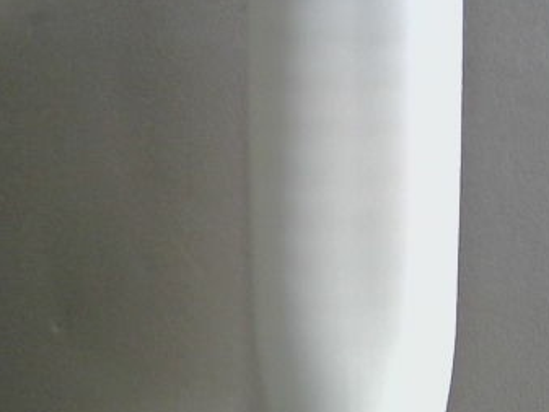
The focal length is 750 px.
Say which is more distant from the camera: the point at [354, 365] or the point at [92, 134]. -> point at [92, 134]
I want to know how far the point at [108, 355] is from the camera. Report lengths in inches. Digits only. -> 9.4
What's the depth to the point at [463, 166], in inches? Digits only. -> 9.0
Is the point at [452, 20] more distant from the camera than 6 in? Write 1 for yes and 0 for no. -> 0
